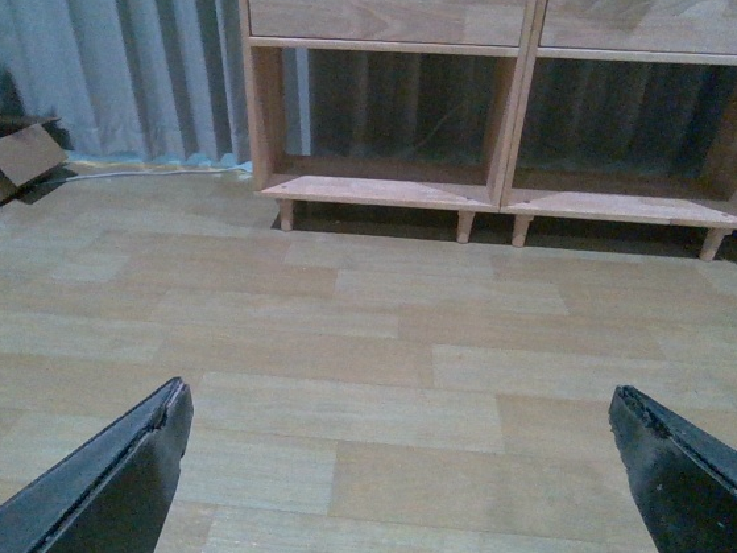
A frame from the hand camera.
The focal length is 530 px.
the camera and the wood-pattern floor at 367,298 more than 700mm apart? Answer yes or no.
Yes.

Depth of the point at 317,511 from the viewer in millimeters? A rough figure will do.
675

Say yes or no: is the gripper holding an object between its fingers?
No, nothing is held.

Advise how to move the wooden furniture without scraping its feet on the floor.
Lift it, don't drag it.

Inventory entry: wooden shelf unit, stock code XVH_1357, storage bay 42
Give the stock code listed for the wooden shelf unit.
The stock code is XVH_1357.

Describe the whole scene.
Two light wooden units with open compartments and short legs stand side by side on a wood-pattern floor. Grey-blue curtains hang at the left, with a pale cable and a brown box-like object near the left edge. Two dark gripper fingers reach in from the lower corners, and the floor between them is empty.

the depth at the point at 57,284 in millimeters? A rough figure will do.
1102

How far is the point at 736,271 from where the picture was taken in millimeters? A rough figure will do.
1263

